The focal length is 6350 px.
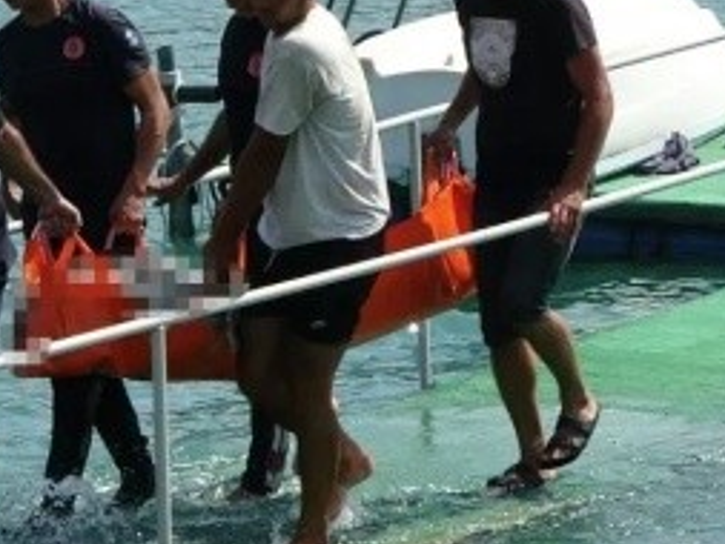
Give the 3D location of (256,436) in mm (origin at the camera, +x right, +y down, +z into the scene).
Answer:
(-326, 507, 19559)

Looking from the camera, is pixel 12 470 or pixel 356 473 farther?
pixel 12 470

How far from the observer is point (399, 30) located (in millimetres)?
29990

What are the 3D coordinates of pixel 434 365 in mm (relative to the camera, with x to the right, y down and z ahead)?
(300, 391, 26690)

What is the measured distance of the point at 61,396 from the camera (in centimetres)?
1888

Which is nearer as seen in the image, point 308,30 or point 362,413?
point 308,30

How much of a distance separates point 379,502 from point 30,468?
15.4 ft

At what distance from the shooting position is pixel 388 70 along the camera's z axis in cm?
2893

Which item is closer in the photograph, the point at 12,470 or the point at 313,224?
the point at 313,224

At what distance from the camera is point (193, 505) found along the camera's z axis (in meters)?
19.8

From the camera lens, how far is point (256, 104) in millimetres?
17813

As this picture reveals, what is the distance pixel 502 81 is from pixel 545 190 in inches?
14.7

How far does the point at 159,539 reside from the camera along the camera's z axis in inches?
673

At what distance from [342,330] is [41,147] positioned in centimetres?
144

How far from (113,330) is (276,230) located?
4.16 ft

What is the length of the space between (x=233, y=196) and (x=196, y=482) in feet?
11.4

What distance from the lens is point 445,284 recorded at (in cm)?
1909

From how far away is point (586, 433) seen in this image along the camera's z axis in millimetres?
19557

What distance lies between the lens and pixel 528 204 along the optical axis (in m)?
18.8

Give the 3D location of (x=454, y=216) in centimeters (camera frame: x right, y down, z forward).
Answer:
(28, -17, 1947)

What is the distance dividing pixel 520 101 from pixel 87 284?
70.0 inches
